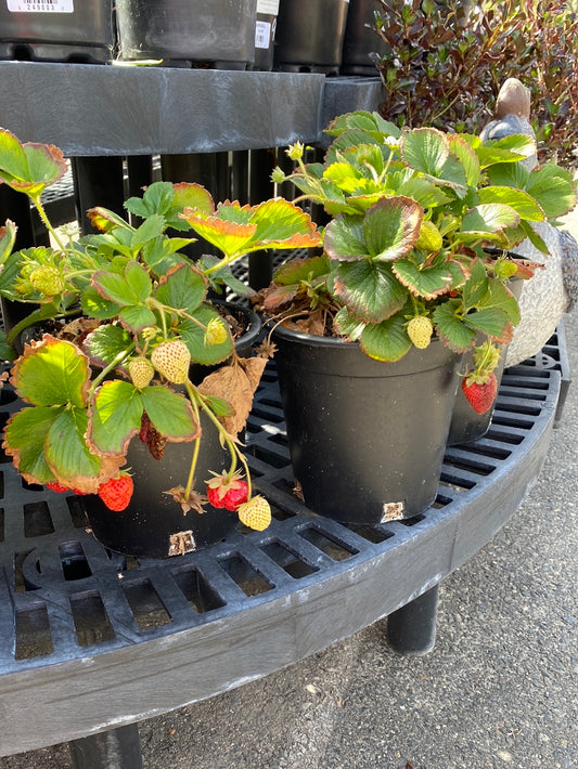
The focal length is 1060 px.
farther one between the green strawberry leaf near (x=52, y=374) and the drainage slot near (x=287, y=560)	drainage slot
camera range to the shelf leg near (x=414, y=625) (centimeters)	106.1
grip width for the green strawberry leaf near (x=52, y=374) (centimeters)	5.4
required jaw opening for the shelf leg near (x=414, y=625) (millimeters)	49
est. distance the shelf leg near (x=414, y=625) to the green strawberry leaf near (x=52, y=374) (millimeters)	497
